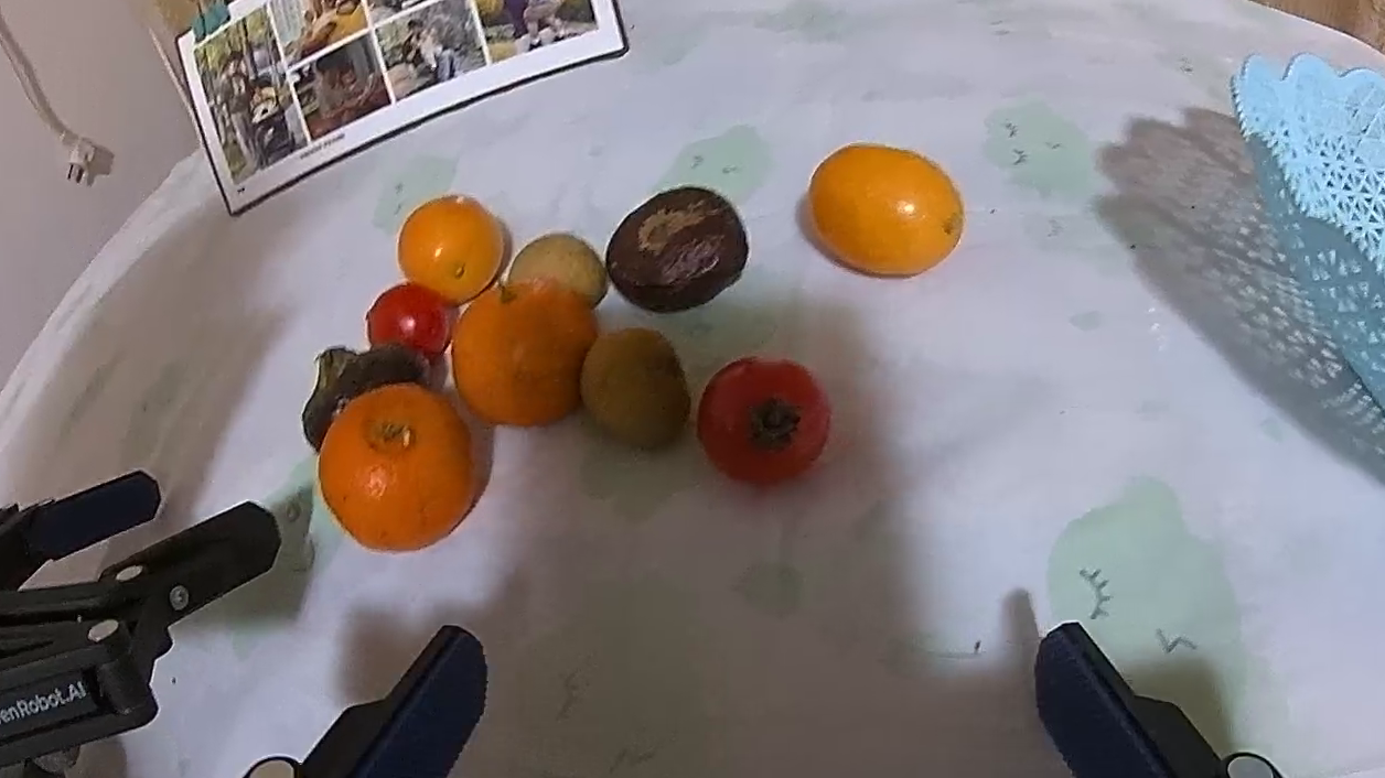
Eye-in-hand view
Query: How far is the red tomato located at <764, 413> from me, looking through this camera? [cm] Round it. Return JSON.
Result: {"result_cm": 13}
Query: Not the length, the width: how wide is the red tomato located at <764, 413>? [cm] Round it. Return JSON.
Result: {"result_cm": 3}
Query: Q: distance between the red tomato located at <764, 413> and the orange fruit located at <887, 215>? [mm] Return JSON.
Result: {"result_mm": 70}
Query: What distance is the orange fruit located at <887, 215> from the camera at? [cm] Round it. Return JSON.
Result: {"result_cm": 17}
